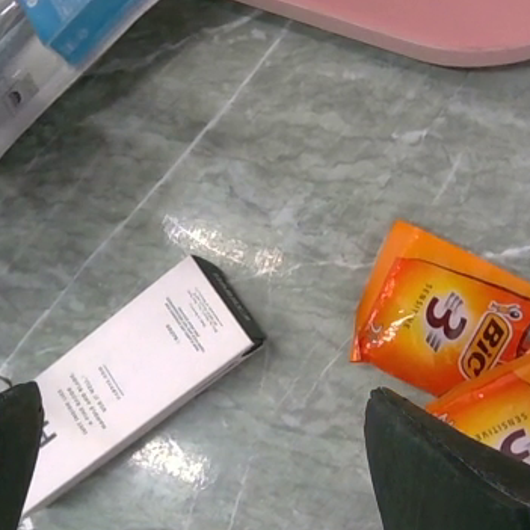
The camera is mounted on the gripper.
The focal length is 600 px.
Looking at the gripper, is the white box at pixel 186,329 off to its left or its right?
left
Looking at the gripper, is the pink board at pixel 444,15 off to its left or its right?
right
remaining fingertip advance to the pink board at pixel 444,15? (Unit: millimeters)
212 millimeters
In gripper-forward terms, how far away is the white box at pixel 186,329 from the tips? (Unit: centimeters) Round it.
11 centimeters
